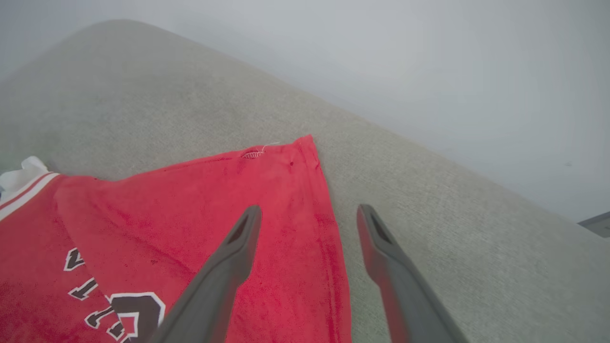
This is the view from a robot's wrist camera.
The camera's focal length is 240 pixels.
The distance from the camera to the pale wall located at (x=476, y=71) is 0.314 metres.
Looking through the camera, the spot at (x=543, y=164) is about 0.361 metres away.
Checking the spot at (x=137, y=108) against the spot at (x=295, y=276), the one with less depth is the spot at (x=295, y=276).
